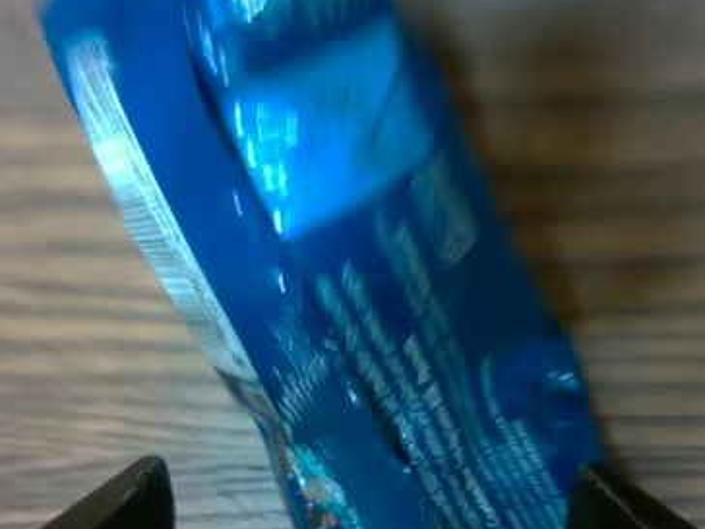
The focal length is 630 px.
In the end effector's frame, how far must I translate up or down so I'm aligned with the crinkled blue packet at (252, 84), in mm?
Up by 58 mm

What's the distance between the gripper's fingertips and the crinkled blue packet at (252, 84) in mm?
About 61 mm

